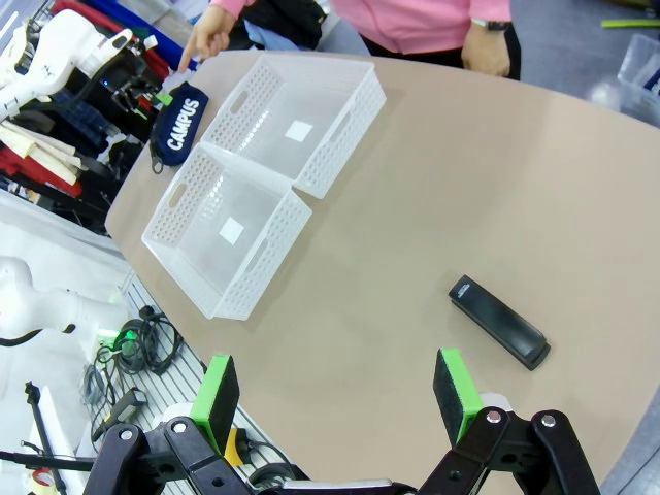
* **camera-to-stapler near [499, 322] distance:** 33 cm.
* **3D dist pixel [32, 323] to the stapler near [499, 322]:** 97 cm.
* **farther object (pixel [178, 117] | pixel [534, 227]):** Pixel [178, 117].
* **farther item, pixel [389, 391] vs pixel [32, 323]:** Pixel [32, 323].
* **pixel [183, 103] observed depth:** 81 cm.
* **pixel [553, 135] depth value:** 40 cm.
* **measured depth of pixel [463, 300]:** 36 cm.
